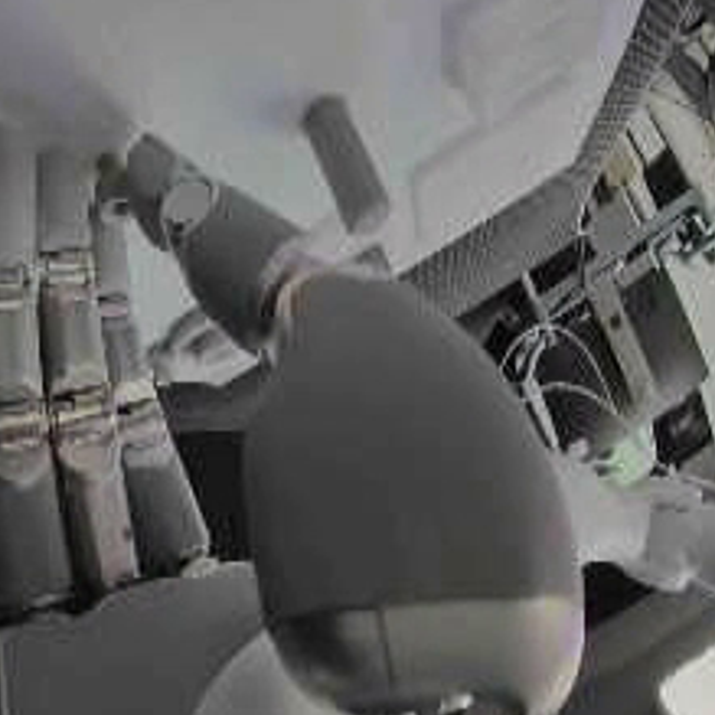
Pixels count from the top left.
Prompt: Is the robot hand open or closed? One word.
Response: Open

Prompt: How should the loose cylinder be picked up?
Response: Pinch it gently around its sides between the thumb and fingers so it doesn't roll away.

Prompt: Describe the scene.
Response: A grey robotic hand with jointed fingers and a large thumb reaches over a pale surface, where a short grey cylinder lies. Beyond the surface's patterned edge on the right are metal frames, cables and other equipment.

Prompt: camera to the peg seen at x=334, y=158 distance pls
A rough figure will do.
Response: 0.13 m

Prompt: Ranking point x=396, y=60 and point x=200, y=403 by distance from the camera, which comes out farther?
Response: Point x=200, y=403

